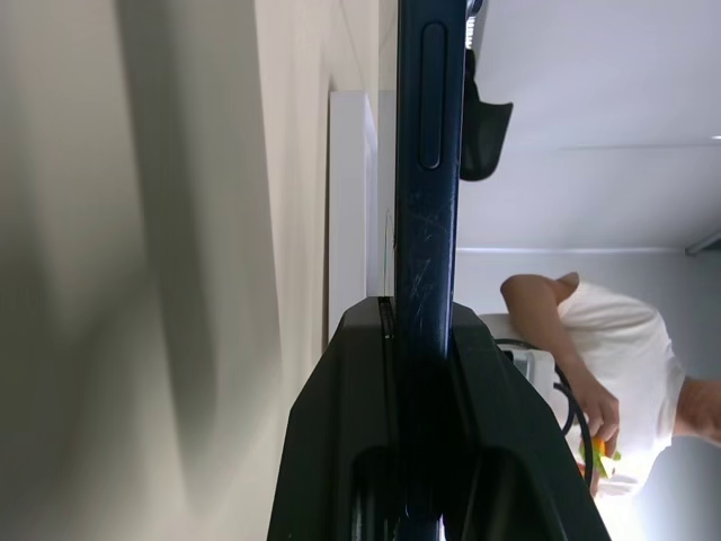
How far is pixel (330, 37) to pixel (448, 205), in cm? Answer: 22.4 cm
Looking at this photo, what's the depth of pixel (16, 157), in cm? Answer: 6.1 cm
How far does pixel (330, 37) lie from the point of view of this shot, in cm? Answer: 25.0 cm
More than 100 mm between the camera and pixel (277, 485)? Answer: no
